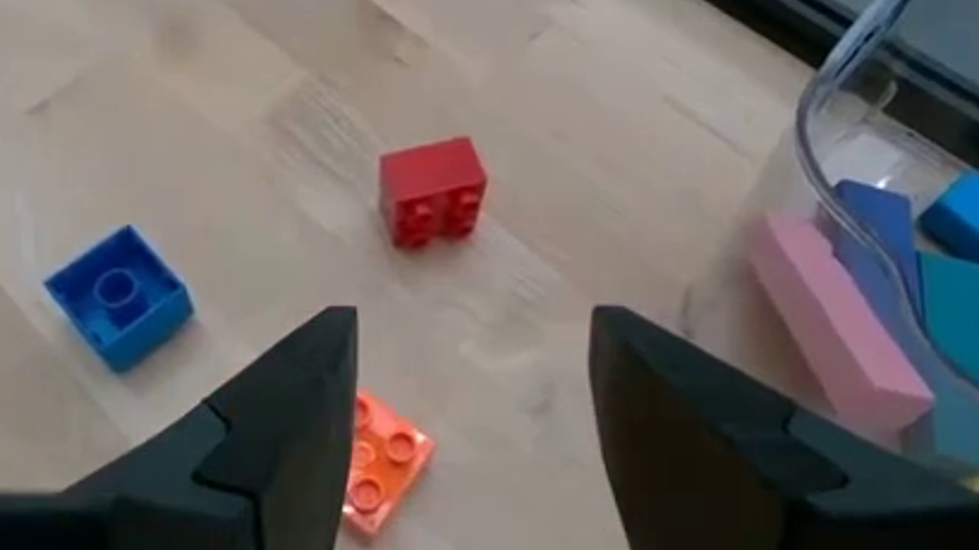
A grasp on the blue block seen at column 120, row 292 requires a jaw opening of about 33 millimetres.
Comparing the red block seen at column 432, row 192 and the orange block seen at column 379, row 462, the more distant object is the red block.
